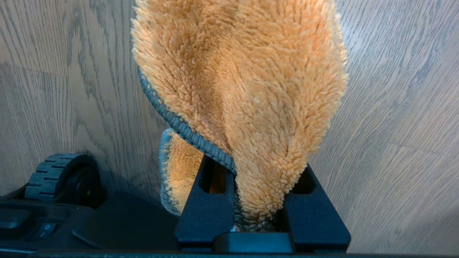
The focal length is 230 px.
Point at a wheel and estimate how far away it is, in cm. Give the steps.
Location: (56, 170)
Edge pixels: (52, 155), (63, 191)
Apparent span = √((63 − 52)² + (191 − 155)²) = 38 px
Actual span ≈ 7.0 cm
Depth = focal length × actual span ÷ apparent span = 230 × 7.0 ÷ 38 = 42.4 cm
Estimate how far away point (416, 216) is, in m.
0.533
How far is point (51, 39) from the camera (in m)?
0.405
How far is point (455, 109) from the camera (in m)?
0.426
